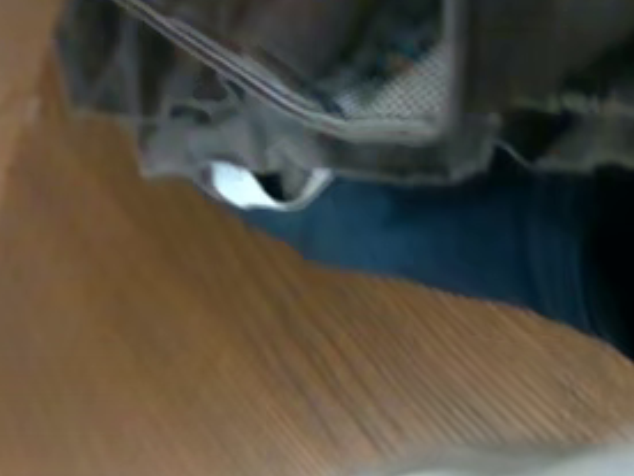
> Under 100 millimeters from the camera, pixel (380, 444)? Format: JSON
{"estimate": false}
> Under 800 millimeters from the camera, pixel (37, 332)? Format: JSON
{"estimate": true}
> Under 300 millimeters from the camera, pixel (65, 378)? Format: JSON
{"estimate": false}
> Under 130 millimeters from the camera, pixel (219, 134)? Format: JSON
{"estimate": false}
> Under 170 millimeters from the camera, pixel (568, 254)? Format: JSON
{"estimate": true}
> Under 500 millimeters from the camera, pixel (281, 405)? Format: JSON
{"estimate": true}
